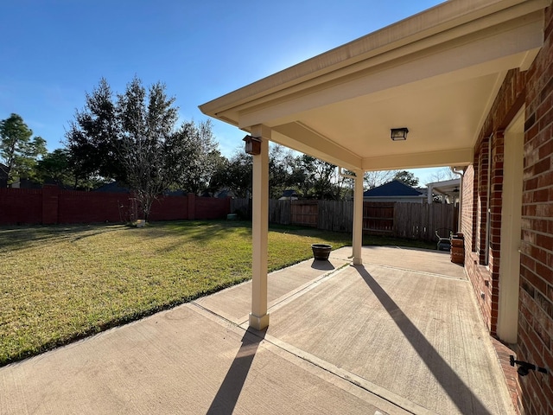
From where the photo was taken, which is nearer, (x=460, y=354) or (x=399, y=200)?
(x=460, y=354)

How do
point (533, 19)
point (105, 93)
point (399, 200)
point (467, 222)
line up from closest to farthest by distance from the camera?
point (533, 19)
point (467, 222)
point (105, 93)
point (399, 200)

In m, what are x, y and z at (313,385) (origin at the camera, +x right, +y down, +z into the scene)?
(0.32, 1.53, 2.13)

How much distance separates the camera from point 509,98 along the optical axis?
2.16 m

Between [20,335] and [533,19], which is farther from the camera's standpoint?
[20,335]

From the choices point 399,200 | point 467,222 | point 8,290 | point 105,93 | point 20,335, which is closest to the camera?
point 20,335

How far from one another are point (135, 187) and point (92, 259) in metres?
9.93

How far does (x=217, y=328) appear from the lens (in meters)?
3.07

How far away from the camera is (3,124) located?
23422 millimetres

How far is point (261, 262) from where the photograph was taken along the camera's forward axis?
3.05 meters

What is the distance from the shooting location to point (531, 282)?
1456mm

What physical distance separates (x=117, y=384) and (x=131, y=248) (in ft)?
20.3

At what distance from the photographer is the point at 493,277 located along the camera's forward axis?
109 inches

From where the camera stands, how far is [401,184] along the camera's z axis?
21516mm

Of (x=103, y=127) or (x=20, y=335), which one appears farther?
(x=103, y=127)

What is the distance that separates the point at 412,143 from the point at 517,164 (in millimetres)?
2005

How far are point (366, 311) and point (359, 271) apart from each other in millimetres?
2135

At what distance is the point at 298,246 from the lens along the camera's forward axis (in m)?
8.39

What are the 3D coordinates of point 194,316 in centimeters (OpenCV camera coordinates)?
(-111, 148, 336)

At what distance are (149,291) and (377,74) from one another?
4385mm

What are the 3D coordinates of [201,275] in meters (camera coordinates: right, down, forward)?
(-1.52, 1.38, 5.06)

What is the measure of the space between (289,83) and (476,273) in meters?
3.93

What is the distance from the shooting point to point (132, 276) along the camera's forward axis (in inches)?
195
